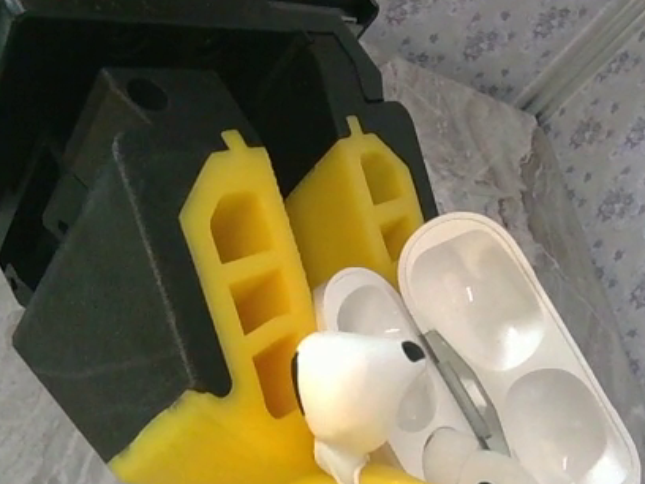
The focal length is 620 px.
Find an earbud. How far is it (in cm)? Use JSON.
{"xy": [351, 378], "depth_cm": 7.8}
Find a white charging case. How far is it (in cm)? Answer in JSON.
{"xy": [471, 290], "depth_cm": 11.1}
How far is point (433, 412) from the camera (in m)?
0.095
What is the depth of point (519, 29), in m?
0.736
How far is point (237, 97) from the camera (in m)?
0.119
